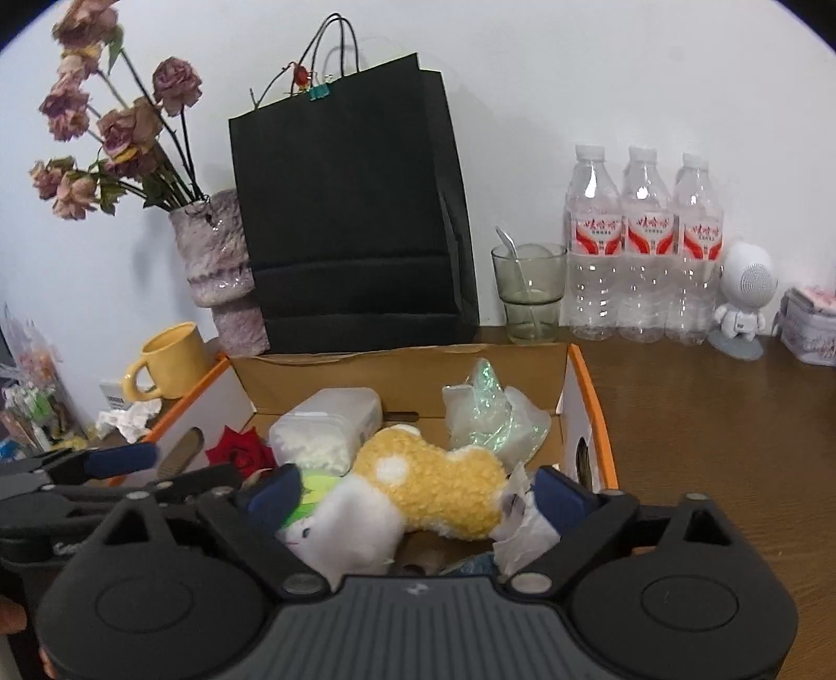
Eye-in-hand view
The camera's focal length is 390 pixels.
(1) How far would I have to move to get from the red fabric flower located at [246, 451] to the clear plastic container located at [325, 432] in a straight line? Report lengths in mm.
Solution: 65 millimetres
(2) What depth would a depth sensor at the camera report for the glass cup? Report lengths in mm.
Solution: 395 millimetres
